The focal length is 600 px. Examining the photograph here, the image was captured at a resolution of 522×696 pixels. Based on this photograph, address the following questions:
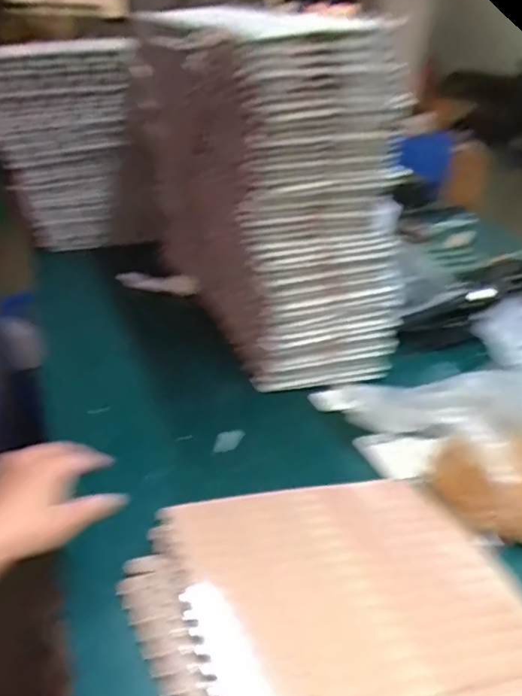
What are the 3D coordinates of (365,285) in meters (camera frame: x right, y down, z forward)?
(0.148, -0.089, 0.862)

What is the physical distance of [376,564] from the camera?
1.821 feet

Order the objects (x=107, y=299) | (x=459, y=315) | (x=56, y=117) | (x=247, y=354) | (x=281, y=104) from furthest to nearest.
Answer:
(x=107, y=299) → (x=56, y=117) → (x=459, y=315) → (x=247, y=354) → (x=281, y=104)

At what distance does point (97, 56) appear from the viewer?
1.232m

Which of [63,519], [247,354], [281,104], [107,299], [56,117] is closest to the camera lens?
[63,519]

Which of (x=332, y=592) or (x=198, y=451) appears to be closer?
(x=332, y=592)

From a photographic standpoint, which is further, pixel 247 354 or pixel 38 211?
pixel 38 211

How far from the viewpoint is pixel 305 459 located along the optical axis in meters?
0.747

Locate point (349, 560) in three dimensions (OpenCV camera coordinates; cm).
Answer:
(8.2, 19.7, 55.4)

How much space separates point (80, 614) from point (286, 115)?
1.889ft

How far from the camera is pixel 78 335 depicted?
61.82 inches

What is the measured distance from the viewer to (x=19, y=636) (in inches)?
36.29

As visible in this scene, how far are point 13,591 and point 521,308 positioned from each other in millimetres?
882

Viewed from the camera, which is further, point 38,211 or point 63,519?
point 38,211

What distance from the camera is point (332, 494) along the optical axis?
24.98 inches

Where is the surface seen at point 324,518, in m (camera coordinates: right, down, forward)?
(0.063, 0.170, 0.596)

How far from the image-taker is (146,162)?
1331mm

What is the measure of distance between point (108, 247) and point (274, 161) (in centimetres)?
74.9

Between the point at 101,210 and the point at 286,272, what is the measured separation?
67.7 cm

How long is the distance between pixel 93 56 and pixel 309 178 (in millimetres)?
723

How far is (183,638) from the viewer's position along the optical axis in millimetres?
469

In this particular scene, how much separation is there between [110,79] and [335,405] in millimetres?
879

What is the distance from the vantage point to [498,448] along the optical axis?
61.6 cm
